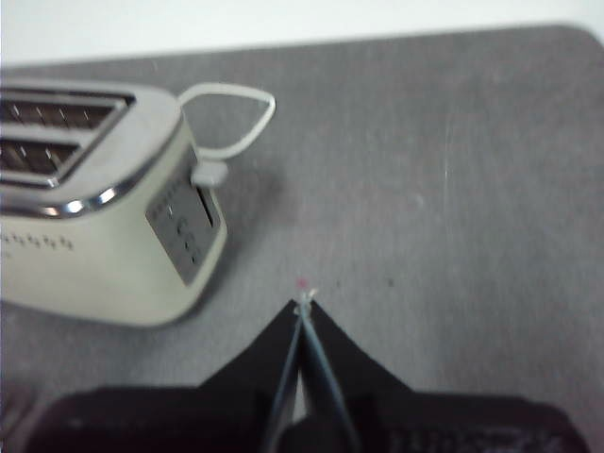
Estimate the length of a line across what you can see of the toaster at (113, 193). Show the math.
True size ≈ 20.9 cm
Opposite edges: (113, 84), (113, 322)
Apparent size = 322 − 84 = 238 px
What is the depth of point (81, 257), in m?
0.310
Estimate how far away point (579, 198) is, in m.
0.472
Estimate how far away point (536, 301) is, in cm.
39.9
